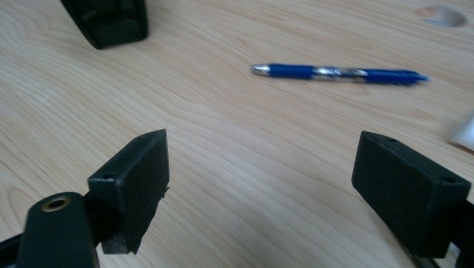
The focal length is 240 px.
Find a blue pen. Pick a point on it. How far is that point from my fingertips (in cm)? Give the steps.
Where the fingertips would meet: at (255, 152), depth ≈ 11.2 cm
Blue pen: at (404, 77), depth ≈ 20.0 cm
Forward = object depth - fingertip depth = 20.0 - 11.2 = 8.8 cm
Right of the fingertips ≈ 13.1 cm
Down from the fingertips ≈ -5.6 cm
Total distance = √(forward² + right² + down²) = √(8.8² + 13.1² + (-5.6)²) = 16.7 cm
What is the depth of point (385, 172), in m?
0.083
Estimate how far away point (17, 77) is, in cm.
22.8
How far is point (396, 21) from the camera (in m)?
0.267
